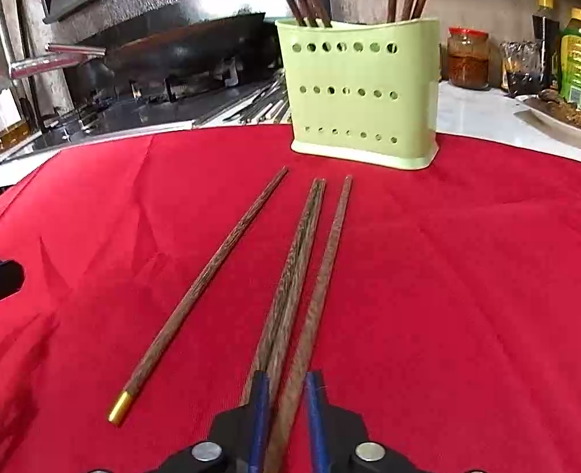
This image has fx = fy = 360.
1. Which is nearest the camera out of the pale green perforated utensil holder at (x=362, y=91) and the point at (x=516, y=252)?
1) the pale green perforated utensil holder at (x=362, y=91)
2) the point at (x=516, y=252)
2) the point at (x=516, y=252)
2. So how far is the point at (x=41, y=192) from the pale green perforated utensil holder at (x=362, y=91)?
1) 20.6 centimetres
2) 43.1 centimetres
2) 43.1 centimetres
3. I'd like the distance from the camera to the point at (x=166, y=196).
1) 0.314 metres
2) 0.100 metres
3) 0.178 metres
1) 0.314 metres
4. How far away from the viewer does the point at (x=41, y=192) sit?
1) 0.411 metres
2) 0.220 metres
1) 0.411 metres
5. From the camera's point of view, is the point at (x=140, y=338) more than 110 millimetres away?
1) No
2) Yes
2) Yes
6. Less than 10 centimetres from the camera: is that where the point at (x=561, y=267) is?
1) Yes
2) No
2) No
